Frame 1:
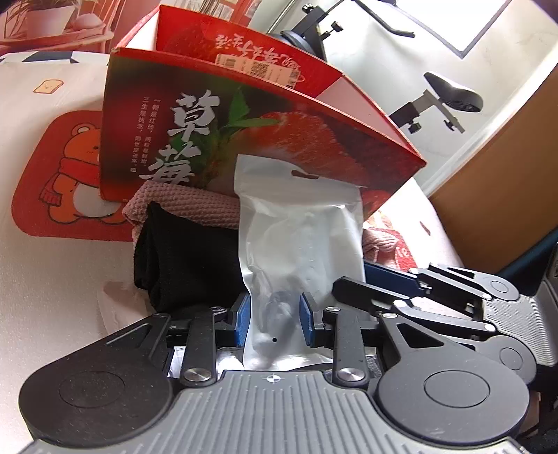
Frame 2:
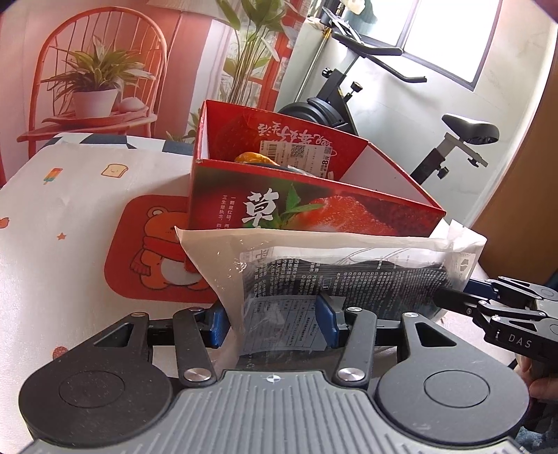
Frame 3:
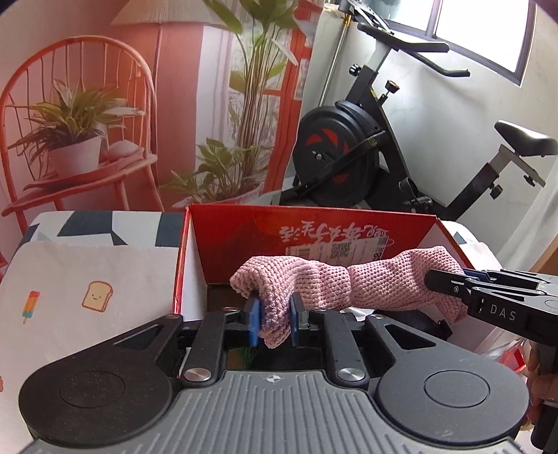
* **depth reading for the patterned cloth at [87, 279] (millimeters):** 290
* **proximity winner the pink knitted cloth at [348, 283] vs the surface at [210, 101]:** pink knitted cloth at [348, 283]
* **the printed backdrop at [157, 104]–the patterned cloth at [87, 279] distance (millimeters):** 457
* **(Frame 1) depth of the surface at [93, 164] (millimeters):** 196
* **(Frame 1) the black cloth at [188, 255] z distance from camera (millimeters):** 151
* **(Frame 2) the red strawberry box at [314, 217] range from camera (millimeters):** 245
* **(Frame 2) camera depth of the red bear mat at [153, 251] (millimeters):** 272
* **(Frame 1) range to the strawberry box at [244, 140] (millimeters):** 175
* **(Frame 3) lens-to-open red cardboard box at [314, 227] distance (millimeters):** 273
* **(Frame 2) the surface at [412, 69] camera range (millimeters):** 989
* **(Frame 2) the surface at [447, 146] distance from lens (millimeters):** 798
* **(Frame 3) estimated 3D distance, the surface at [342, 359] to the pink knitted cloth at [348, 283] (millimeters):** 155
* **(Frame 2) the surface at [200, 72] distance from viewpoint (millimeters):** 710
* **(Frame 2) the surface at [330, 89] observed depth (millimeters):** 1075
